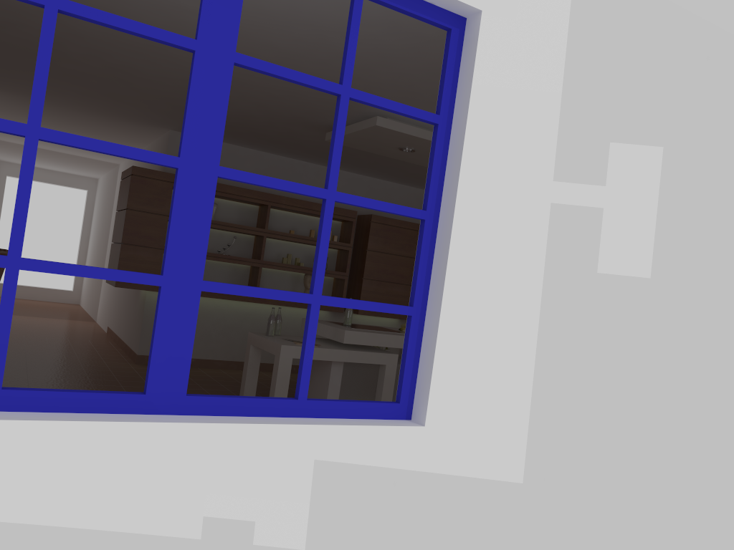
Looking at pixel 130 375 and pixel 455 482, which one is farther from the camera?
pixel 130 375

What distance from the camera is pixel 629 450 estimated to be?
266 centimetres

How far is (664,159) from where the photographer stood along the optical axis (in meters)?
2.67

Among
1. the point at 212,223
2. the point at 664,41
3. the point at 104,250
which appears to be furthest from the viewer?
the point at 104,250

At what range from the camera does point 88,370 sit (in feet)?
19.6

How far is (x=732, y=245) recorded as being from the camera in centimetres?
294

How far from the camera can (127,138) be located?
7589 mm

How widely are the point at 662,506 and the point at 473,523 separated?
41.8 inches

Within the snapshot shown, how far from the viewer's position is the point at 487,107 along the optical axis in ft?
7.23

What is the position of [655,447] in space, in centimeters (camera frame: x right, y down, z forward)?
(125, 74, 274)

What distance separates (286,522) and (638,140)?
198cm

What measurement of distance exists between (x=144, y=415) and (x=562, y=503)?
1638 millimetres

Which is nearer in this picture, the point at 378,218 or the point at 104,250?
the point at 378,218

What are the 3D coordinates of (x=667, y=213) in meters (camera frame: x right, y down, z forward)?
(1.28, -0.26, 2.70)

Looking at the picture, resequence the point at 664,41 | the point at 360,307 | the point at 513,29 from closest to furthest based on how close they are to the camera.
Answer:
1. the point at 360,307
2. the point at 513,29
3. the point at 664,41

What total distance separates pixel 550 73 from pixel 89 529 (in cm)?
210

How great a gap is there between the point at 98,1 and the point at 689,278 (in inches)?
131

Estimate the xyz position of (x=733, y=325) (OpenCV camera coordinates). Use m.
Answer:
(1.72, 0.24, 2.97)

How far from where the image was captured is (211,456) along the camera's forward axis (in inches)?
70.7

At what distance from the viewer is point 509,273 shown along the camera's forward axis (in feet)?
7.52

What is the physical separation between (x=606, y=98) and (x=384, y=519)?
1.78 metres

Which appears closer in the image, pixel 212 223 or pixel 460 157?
pixel 460 157

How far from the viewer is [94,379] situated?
18.4 feet
